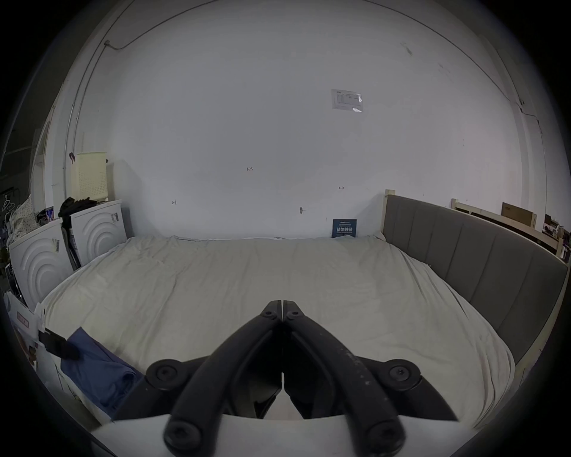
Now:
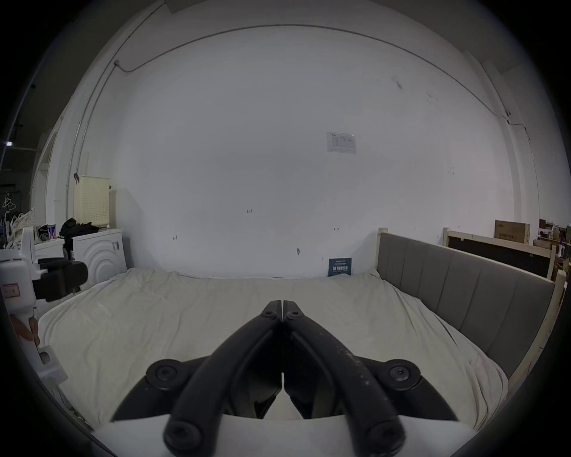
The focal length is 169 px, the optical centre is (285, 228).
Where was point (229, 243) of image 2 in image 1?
[229, 203]
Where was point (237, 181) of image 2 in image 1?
[237, 139]
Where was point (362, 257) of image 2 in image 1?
[368, 219]
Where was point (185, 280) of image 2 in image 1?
[184, 243]
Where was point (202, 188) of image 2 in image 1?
[201, 149]
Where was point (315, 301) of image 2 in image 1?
[318, 260]
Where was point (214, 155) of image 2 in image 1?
[212, 114]
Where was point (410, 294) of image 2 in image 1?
[418, 260]
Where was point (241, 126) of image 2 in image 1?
[240, 84]
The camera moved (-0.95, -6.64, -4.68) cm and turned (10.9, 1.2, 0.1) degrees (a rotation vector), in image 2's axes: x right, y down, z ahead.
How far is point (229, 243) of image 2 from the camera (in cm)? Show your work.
Same point in image 1: (229, 203)
Lens distortion: small
Without the rotation = (229, 203) rotated by (-10.9, -1.2, -0.1) degrees = (226, 235)
Parallax in y = 235 - 243 = -8 px, too small to triangulate
Depth by eye: about 118.6 cm
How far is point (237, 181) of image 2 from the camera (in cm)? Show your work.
Same point in image 1: (237, 139)
Lens distortion: too large to triangulate
Depth by eye: about 114.8 cm
